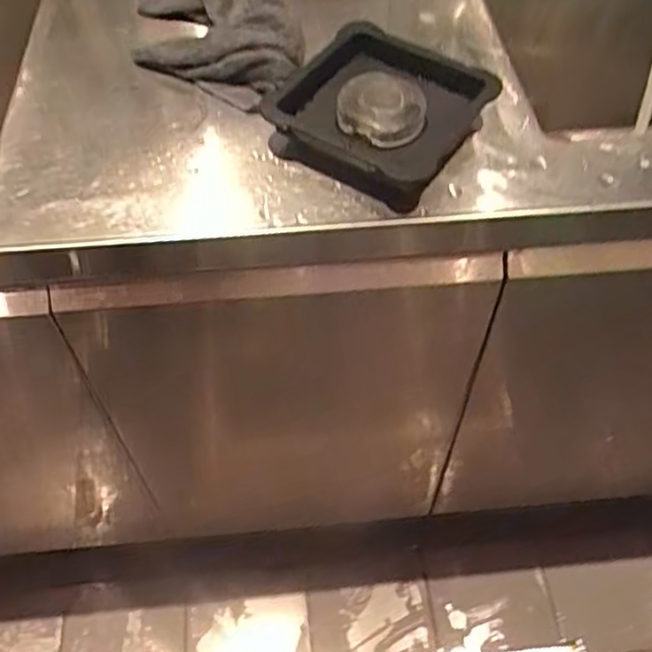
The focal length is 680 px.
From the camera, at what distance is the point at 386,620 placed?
1.083m

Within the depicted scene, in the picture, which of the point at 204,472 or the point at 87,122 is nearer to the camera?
the point at 87,122

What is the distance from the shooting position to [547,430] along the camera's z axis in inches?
49.76

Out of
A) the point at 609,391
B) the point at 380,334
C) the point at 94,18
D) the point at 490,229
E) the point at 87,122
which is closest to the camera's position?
the point at 490,229

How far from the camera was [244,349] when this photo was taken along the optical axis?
1.037 meters

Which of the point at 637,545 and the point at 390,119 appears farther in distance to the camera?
the point at 637,545

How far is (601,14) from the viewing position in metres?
0.955

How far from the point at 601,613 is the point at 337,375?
0.576 metres

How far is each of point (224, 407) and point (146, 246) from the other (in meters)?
0.610

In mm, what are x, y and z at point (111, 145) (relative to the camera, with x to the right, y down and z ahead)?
(-184, -155, 581)

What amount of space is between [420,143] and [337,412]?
65.9cm

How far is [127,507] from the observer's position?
106.7 cm

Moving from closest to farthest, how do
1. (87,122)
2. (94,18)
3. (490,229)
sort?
(490,229) → (87,122) → (94,18)

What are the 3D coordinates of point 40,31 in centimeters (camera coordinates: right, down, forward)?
(-30.7, -31.7, 72.9)

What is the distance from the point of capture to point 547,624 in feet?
3.562

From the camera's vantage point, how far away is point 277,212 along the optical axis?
53.8 centimetres

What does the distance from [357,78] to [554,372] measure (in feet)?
2.664

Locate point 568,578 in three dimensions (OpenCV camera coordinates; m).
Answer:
(0.404, 0.421, 1.129)

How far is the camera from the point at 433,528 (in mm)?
1143

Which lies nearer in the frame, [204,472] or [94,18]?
[94,18]

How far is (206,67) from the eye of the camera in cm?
62.3

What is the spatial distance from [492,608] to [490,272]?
0.703 metres

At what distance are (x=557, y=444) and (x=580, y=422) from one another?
6.1cm
